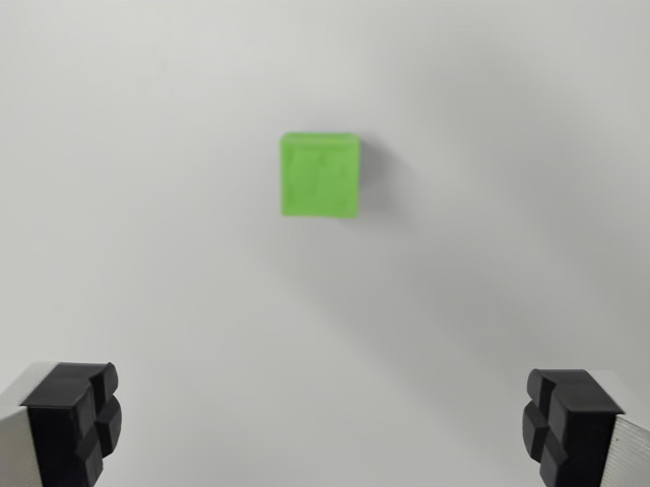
Please tell me whether the surface at <356, 117> or the surface at <244, 396> is farther from the camera.
surface at <244, 396>

Is the surface at <478, 367> further away from the camera than the surface at <126, 118>? Write 1 for yes and 0 for no.
1

how far is the surface at <466, 277> from the surface at <132, 294> in real life
I need it in cm.
31.6

